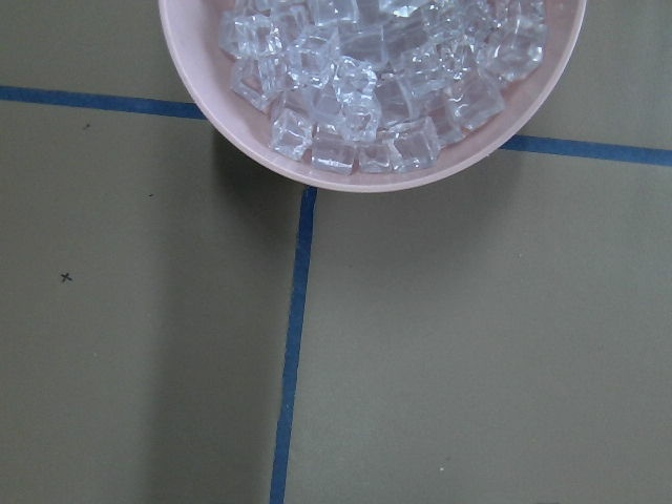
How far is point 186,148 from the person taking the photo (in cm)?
34.2

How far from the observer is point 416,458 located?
34.7cm

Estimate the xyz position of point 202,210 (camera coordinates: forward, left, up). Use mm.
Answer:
(344, 96, 28)

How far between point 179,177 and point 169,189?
1.1 centimetres

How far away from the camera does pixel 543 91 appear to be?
9.13 inches

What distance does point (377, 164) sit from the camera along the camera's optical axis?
0.280 metres

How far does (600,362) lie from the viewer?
0.337 m

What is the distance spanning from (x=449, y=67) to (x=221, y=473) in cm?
31.5

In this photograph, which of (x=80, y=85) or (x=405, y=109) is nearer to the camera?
(x=405, y=109)

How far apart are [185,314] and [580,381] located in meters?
0.283

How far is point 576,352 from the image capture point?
337mm

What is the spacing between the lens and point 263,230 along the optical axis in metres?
0.343

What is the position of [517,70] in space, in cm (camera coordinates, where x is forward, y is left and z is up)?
(26.4, -9.8, 9.8)

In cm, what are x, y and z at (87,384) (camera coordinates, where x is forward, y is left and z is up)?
(35.6, 18.3, -9.9)

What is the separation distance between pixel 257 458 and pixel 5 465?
0.192 metres

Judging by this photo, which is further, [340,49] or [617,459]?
[617,459]

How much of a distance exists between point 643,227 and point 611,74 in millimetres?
105

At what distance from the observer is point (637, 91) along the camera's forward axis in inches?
12.75

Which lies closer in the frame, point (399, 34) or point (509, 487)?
point (399, 34)

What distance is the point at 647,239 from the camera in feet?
1.082

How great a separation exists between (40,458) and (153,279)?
0.162m
